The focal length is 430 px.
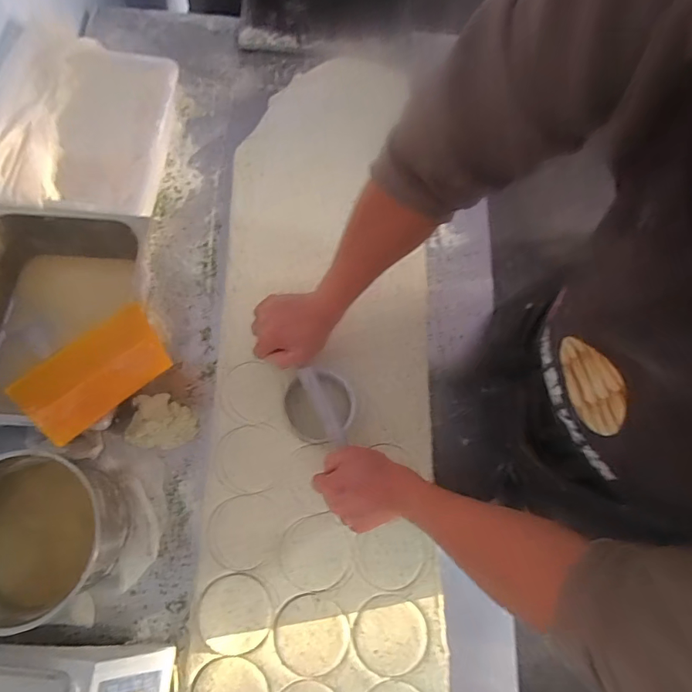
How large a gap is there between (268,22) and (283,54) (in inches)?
3.07

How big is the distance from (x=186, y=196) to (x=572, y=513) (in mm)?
794

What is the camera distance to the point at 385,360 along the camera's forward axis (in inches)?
26.98

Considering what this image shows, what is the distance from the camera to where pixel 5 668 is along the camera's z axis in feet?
1.49

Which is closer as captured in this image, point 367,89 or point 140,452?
point 140,452

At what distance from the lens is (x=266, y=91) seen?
86.7 cm

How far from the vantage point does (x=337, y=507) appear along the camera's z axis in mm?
536

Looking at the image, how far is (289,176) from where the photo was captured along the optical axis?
789 mm

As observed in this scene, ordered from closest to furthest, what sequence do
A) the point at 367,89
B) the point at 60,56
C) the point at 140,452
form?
the point at 140,452 < the point at 60,56 < the point at 367,89

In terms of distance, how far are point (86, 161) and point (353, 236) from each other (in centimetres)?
55.6

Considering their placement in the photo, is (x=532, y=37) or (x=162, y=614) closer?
(x=532, y=37)

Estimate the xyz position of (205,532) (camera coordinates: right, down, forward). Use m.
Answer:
(-0.201, 0.265, 0.588)

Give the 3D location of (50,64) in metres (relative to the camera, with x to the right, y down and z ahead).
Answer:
(-0.500, -0.473, 0.721)

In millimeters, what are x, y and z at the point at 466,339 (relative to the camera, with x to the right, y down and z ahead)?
(196, -9, 737)

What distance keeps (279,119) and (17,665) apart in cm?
92.2

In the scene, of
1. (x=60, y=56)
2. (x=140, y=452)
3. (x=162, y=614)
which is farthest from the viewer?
(x=60, y=56)

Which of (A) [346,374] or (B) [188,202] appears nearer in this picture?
(A) [346,374]

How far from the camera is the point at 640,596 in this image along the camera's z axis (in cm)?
26.9

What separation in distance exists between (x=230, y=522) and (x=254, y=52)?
884mm

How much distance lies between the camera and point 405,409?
0.67 m

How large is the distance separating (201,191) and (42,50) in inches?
13.03

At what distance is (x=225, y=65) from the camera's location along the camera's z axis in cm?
88.0

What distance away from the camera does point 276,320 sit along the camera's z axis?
60.2 cm
